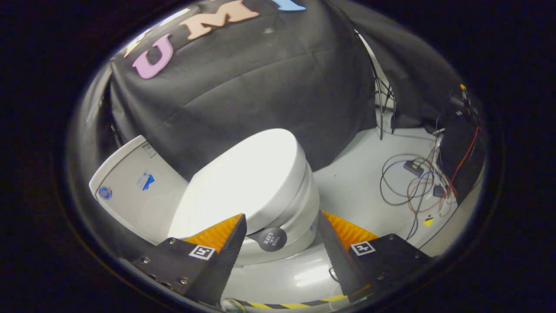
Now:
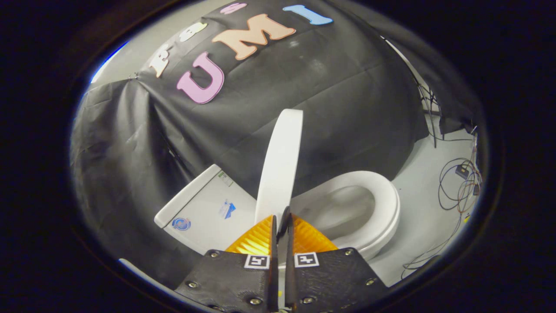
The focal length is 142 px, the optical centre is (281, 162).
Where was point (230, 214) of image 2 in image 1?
[148, 185]
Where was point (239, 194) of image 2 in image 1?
[161, 166]
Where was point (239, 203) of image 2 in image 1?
[158, 175]
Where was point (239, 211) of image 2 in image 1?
[157, 184]
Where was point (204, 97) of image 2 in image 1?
[150, 73]
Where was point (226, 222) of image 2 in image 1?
[144, 194]
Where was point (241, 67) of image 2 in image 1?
[189, 45]
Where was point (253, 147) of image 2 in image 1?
[183, 121]
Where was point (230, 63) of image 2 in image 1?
[183, 42]
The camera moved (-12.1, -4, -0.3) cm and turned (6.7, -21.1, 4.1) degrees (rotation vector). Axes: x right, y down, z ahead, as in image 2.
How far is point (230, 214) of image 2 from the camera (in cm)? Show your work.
Same point in image 1: (148, 185)
Lens distortion: too large to triangulate
Depth by eye ≈ 41.6 cm
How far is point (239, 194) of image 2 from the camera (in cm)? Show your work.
Same point in image 1: (161, 166)
Lens distortion: too large to triangulate
Depth by eye ≈ 52.2 cm
